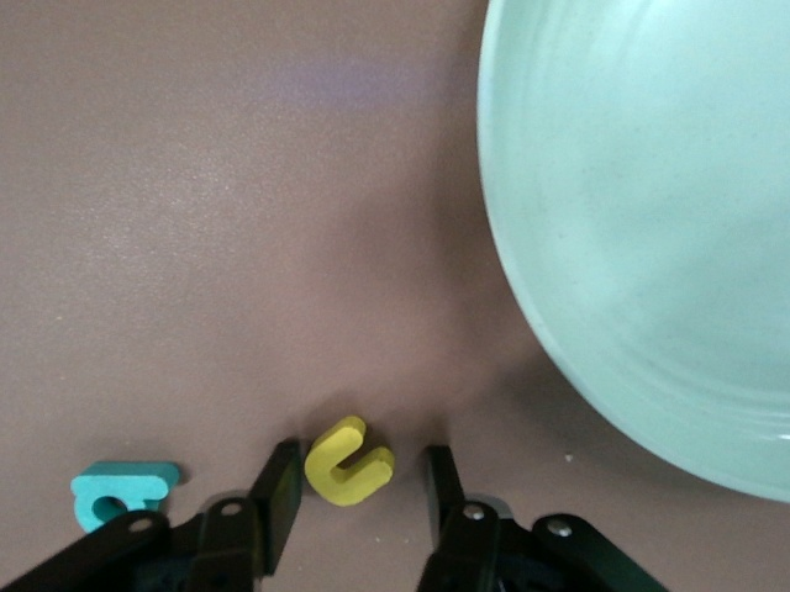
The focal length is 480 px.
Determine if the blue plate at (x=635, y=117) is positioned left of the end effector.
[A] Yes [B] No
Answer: [B]
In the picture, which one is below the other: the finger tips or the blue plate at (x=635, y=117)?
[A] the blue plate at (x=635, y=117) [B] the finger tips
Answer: [B]
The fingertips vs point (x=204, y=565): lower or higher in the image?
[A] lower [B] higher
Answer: [B]
